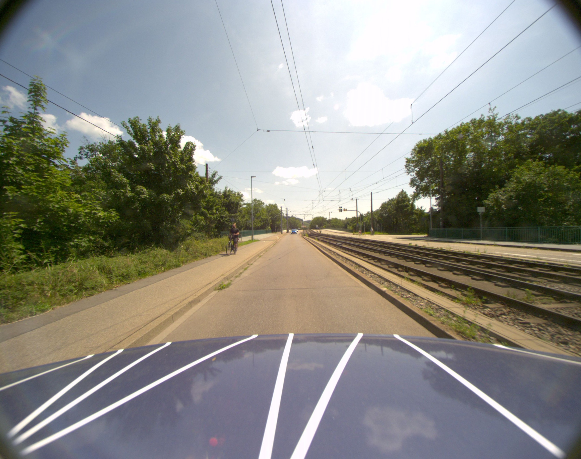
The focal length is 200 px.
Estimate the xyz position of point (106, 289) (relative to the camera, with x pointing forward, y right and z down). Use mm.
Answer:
(5023, -4566, 1407)

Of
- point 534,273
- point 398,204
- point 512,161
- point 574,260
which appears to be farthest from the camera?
point 398,204

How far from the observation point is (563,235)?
645 inches

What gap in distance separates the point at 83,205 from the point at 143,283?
289 centimetres

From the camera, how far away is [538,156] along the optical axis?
28.7 meters

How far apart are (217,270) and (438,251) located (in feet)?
39.7

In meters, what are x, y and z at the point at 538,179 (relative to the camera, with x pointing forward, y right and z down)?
(19.70, 23.79, -5.07)

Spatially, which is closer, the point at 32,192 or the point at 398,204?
the point at 32,192

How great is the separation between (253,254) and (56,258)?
28.0 feet

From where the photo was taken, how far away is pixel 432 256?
33.7 feet

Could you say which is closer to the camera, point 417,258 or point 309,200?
point 417,258

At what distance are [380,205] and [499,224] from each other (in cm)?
4041

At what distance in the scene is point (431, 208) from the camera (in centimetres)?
3529

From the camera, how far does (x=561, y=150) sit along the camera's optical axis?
26.4 metres

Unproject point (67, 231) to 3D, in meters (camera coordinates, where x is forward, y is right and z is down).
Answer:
(5.34, -5.86, 0.00)

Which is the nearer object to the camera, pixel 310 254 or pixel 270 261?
pixel 270 261

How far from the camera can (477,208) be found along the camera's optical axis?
2521 centimetres

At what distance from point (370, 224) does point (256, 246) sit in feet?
170

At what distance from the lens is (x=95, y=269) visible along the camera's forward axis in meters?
5.09

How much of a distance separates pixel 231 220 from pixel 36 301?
29.2 m

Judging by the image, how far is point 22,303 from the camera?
3.55 metres

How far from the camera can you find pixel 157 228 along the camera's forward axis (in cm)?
917

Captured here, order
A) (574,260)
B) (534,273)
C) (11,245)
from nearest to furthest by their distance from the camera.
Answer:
(11,245)
(534,273)
(574,260)
